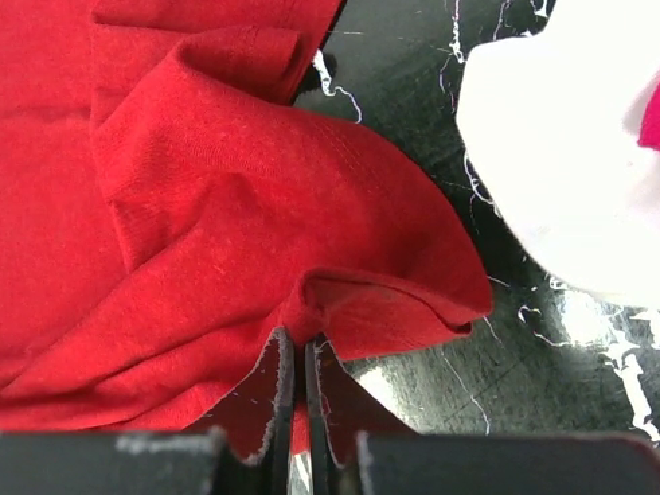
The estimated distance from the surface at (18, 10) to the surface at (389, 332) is 28.9 centimeters.
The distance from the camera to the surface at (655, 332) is 20.2 centimeters.
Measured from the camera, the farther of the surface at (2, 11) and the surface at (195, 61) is the surface at (2, 11).
